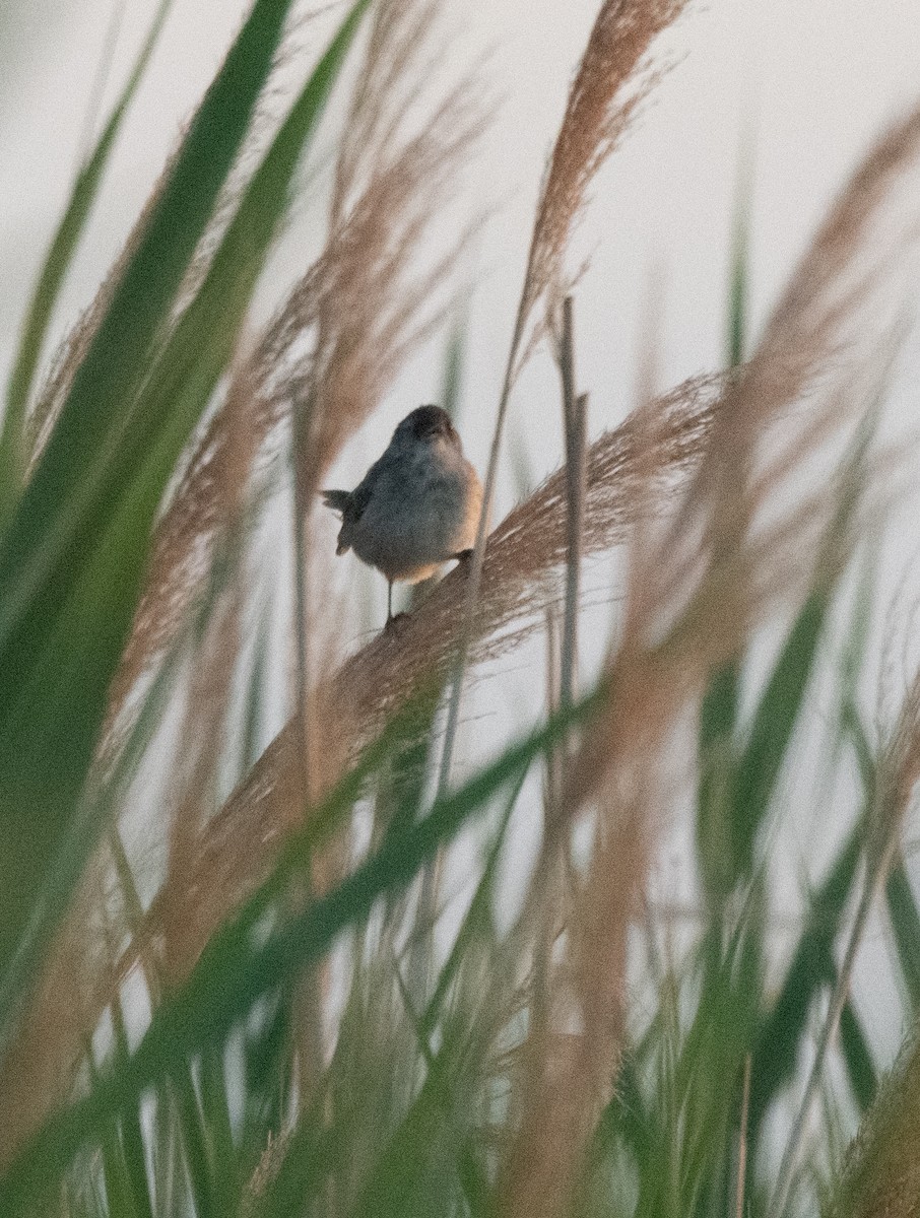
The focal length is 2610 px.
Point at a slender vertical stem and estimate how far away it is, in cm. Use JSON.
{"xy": [307, 744], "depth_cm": 90.4}
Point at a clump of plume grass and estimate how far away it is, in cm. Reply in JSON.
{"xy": [438, 625], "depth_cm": 106.0}
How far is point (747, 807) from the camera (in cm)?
106.9
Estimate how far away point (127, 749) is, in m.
0.846
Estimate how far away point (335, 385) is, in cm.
89.7
